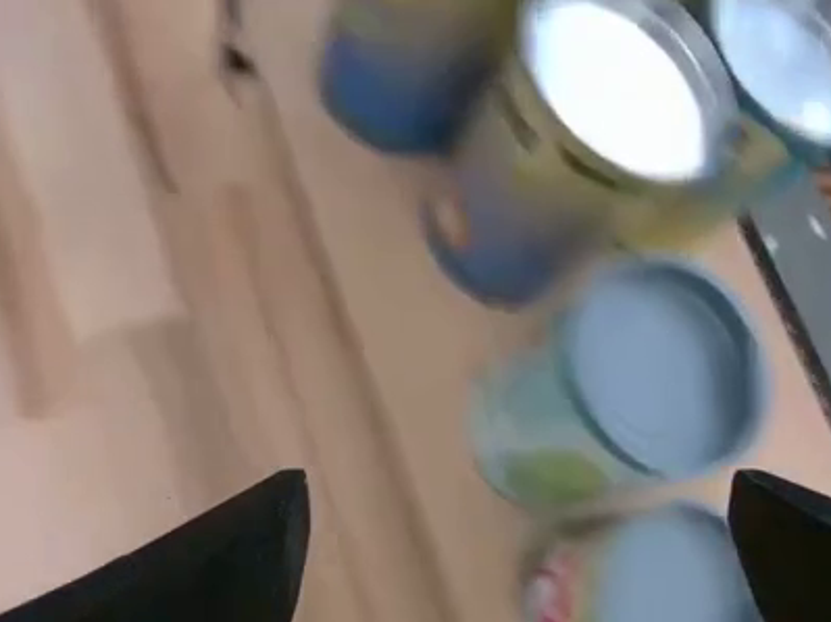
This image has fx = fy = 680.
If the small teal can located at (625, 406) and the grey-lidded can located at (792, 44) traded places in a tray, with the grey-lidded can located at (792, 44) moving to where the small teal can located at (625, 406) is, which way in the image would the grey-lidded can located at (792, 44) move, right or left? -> left
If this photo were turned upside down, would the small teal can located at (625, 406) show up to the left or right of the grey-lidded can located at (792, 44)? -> right
